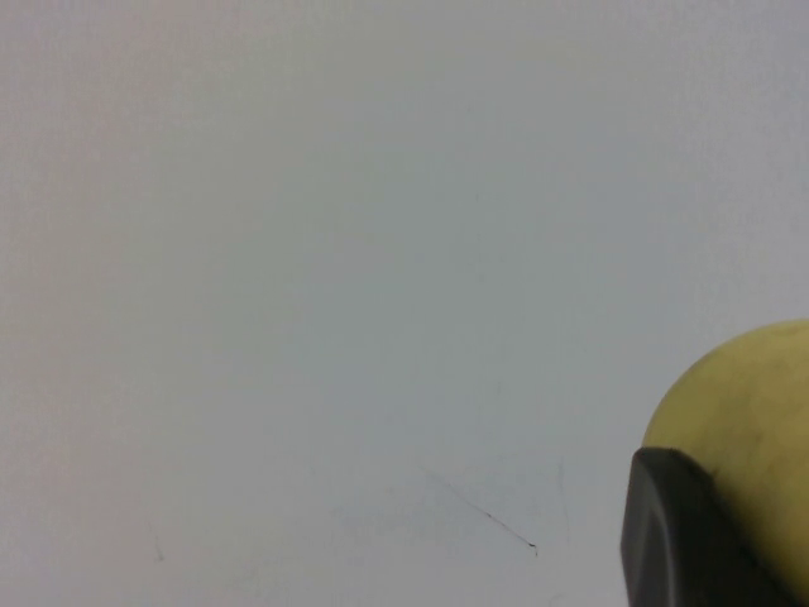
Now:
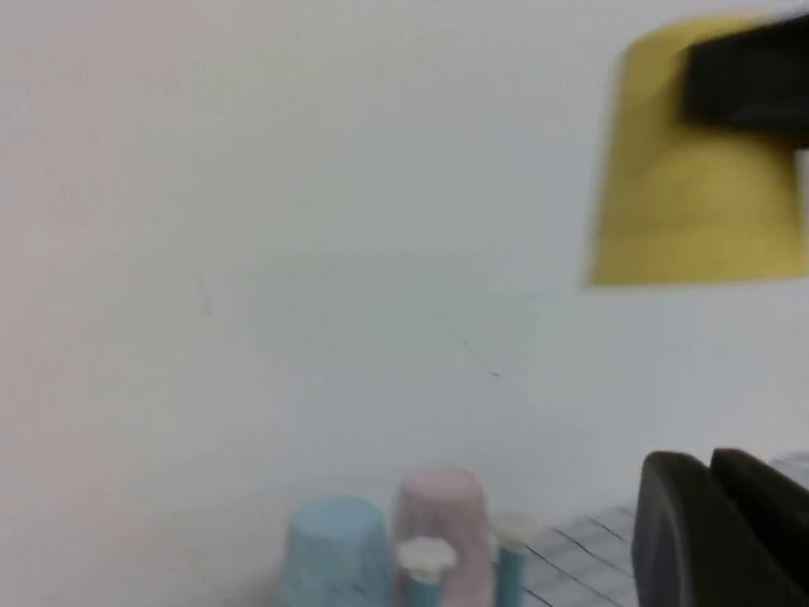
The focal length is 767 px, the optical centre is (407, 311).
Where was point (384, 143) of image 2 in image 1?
[360, 312]
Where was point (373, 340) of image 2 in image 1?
[382, 548]
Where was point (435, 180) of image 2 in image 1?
[426, 342]
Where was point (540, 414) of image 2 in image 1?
[597, 590]
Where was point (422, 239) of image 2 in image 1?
[422, 413]
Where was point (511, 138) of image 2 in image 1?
[505, 278]
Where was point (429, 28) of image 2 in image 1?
[391, 176]
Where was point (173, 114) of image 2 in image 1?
[96, 330]
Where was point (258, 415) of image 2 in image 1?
out of view
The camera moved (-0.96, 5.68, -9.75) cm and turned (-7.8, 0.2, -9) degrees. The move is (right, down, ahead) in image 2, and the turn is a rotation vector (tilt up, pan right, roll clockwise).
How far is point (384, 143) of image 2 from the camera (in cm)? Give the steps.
Match in image 1: (360, 312)
Lens distortion: small
With the camera's turn undone = (360, 312) rotated by (7.8, -0.2, 9) degrees = (366, 200)
Shift in y = 200 - 143 = 57 px
Pixels from centre = 200 - 311 = -111 px
Depth = (focal length * move down - pixels from centre * move ahead) / shift = (767 * 5.68 - (-111) * (-9.75)) / 57 = (4356.56 - 1082.25) / 57 = 3274.31 / 57 = 57.4 cm
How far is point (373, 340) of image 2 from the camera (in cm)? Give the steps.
Match in image 1: (382, 548)
Lens distortion: small
With the camera's turn undone = (382, 548) rotated by (7.8, -0.2, 9) degrees = (353, 431)
Shift in y = 431 - 340 = 91 px
Pixels from centre = 431 - 311 = 120 px
Depth = (focal length * move down - pixels from centre * move ahead) / shift = (767 * 5.68 - 120 * (-9.75)) / 91 = (4356.56 - (-1170)) / 91 = 5526.56 / 91 = 60.7 cm
